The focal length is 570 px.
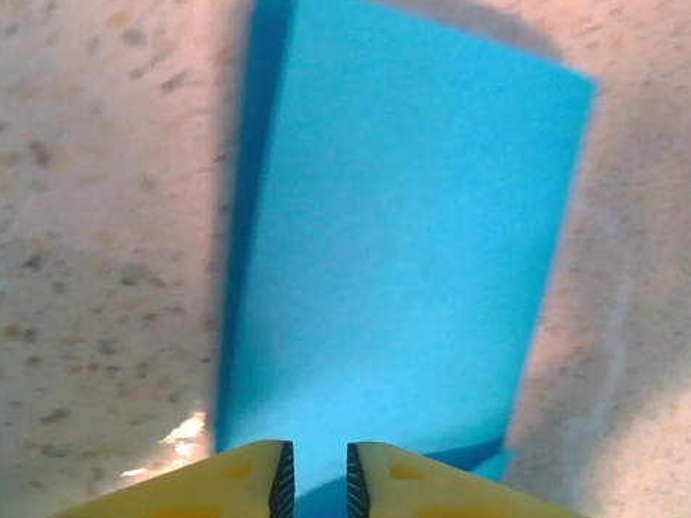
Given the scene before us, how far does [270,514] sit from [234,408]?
0.04m

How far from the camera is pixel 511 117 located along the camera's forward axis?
0.14 metres

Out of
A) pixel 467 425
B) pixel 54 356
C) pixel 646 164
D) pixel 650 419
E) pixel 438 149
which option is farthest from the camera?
pixel 650 419

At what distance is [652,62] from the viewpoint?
185 millimetres

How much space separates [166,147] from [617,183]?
15.2 centimetres

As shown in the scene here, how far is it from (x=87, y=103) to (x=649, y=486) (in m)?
0.29

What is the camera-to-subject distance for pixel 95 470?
89 millimetres

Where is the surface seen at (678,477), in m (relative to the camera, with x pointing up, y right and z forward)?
(-0.112, 0.170, 0.299)

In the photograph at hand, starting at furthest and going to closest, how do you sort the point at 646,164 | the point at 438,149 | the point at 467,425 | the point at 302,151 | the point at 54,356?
the point at 646,164, the point at 467,425, the point at 438,149, the point at 302,151, the point at 54,356

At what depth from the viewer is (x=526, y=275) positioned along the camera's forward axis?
0.516 feet

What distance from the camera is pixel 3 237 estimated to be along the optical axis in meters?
0.07

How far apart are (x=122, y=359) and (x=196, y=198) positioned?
0.092 ft

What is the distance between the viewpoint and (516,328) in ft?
0.53

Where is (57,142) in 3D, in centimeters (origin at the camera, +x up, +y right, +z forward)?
(1.6, -3.9, 7.6)

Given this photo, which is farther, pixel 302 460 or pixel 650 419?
pixel 650 419

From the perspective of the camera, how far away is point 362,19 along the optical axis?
10.3 cm

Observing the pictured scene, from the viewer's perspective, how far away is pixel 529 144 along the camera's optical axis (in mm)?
144

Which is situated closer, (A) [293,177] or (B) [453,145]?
(A) [293,177]

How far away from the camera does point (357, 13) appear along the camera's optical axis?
102 mm

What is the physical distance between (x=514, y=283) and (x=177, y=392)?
96 mm

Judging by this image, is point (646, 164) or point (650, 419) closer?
point (646, 164)

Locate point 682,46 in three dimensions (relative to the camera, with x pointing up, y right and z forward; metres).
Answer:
(0.072, 0.114, 0.198)

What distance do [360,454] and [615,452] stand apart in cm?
19.2
